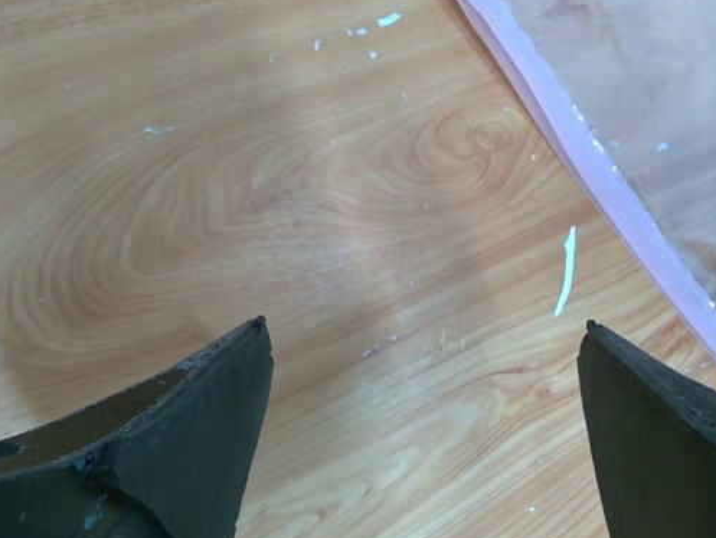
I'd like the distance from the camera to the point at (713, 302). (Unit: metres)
I'd estimate 0.251 metres.

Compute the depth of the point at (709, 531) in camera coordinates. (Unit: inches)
3.0 inches, roughly.

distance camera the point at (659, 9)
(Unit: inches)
It's roughly 9.5 inches from the lens.

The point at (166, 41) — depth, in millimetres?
Looks like 172 millimetres.

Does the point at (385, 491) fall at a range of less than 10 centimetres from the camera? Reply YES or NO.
NO.

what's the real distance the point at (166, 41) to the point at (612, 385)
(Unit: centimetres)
Around 14.2 centimetres.

